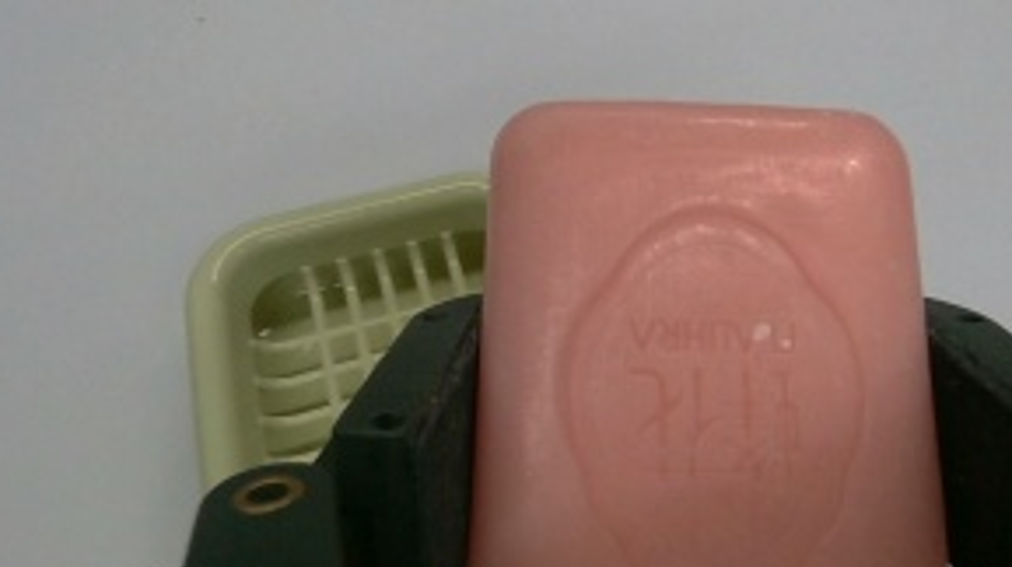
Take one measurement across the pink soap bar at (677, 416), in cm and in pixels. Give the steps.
True span ≈ 4.8 cm
Edges: (481, 416), (929, 416)
Span in the image = 929 - 481 = 448 px
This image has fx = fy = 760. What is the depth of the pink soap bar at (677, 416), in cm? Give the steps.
Distance = focal length × true span / span in the image = 760 × 4.8 / 448 = 8.1 cm
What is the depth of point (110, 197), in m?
0.214
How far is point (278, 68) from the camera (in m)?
0.238
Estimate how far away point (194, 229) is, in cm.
21.2
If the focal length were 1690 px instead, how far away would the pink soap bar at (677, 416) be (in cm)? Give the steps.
Distance = focal length × true span / span in the image = 1690 × 4.8 / 448 = 18.1 cm
